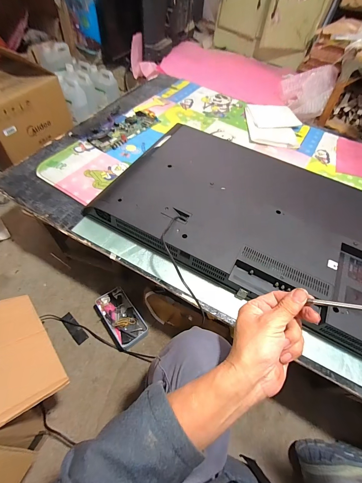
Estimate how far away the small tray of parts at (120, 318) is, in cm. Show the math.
Edge pixels: (104, 293), (136, 343)
Physical size ≈ 19.8 cm
Size in pixels = sqrt((136 - 104)^2 + (343 - 293)^2) = 59 px
Focal length ≈ 230 px
Depth = focal length * physical size / size in pixels = 230 * 19.8 / 59 = 77.2 cm
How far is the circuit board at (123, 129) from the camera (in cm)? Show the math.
Edge pixels: (94, 147), (152, 111)
Physical size ≈ 25.8 cm
Size in pixels = sqrt((152 - 94)^2 + (147 - 111)^2) = 68 px
Depth = focal length * physical size / size in pixels = 230 * 25.8 / 68 = 87.3 cm
